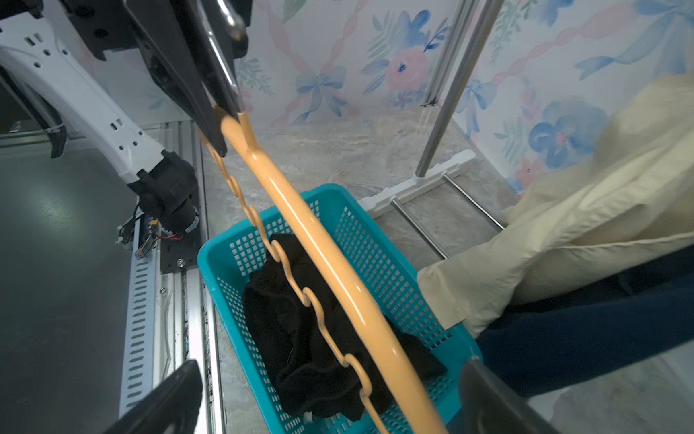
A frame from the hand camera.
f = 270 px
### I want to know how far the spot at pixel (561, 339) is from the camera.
~0.247 m

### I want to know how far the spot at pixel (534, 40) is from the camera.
~0.612 m

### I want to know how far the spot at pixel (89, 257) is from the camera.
~0.461 m

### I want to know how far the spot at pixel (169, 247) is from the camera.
~0.481 m

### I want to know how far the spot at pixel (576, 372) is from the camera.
~0.247 m

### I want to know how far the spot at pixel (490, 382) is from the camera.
~0.080 m

